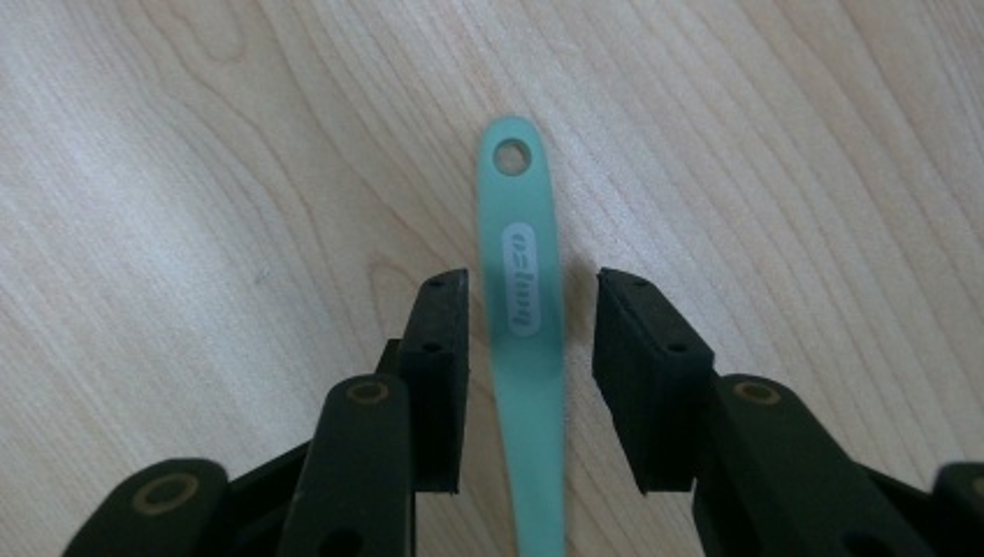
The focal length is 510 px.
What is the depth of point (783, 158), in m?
0.113
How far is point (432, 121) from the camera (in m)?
0.112
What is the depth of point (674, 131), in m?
0.112
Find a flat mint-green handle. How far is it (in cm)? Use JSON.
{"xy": [521, 337], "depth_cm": 11.3}
